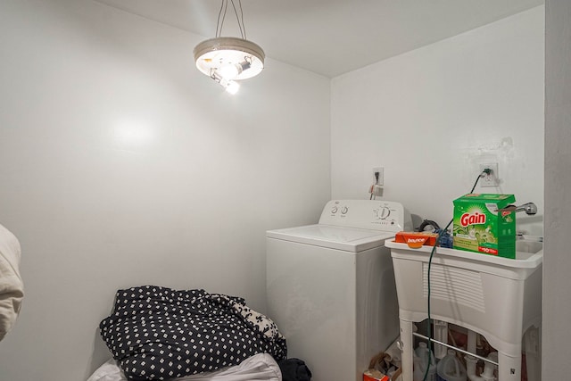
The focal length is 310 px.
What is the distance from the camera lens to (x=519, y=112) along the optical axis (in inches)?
57.4

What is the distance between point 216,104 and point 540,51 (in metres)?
1.60

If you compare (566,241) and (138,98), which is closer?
(566,241)

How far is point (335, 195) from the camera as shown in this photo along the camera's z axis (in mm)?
2334

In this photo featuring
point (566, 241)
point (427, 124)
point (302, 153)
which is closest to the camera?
point (566, 241)

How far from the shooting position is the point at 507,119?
1.50m

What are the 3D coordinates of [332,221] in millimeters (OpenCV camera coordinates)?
(304, 203, 1988)

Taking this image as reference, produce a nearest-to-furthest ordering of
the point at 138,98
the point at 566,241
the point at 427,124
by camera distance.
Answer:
the point at 566,241
the point at 138,98
the point at 427,124

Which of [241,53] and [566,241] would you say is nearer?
[566,241]

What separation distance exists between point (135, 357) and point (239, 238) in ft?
2.64

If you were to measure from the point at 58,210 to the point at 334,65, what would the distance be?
1.80 meters

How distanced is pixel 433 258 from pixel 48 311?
5.22ft

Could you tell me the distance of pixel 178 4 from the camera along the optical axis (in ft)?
4.55

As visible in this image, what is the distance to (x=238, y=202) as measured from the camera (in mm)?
1837

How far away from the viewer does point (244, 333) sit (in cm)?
144

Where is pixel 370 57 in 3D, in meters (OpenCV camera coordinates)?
(0.55, -0.86, 1.97)

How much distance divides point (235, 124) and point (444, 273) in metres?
1.33

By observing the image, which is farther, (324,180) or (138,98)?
(324,180)

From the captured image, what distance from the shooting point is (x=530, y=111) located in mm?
1423

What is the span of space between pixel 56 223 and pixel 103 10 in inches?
38.4

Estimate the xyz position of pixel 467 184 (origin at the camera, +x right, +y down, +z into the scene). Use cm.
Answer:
(97, -3, 163)

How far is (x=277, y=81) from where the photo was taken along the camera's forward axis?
2031mm

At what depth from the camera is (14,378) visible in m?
1.21
